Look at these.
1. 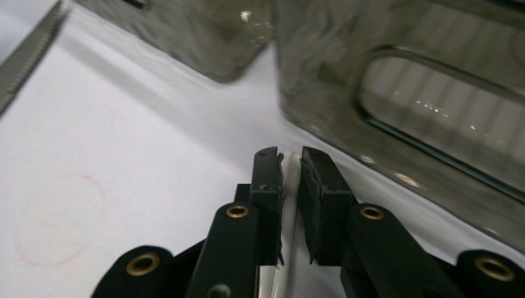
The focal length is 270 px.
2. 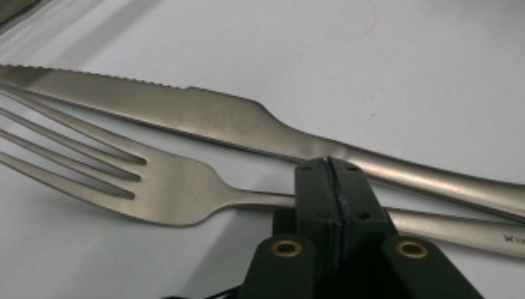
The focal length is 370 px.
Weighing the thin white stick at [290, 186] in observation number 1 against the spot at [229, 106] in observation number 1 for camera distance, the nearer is the thin white stick at [290, 186] in observation number 1.
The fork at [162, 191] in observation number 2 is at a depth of 11.4 cm.
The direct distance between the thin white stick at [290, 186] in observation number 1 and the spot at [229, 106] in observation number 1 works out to 5.4 cm.
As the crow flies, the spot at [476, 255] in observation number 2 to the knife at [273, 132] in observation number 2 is 7.9 cm.
